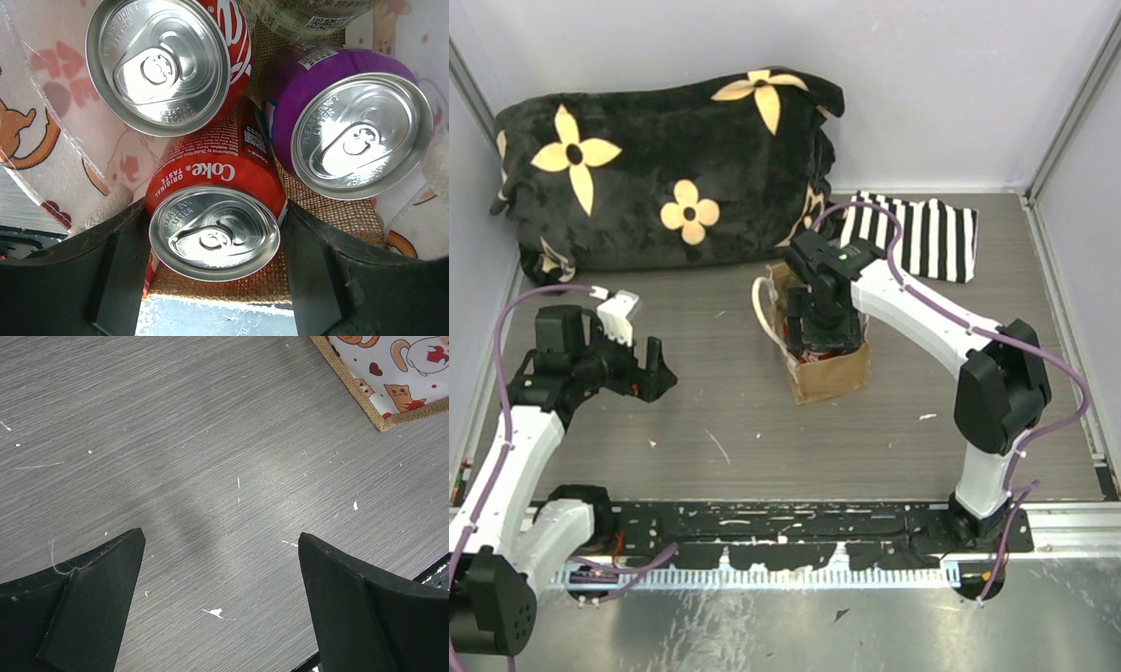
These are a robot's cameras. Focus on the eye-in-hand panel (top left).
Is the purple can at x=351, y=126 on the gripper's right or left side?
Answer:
right
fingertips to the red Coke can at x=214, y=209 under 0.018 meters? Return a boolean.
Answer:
False
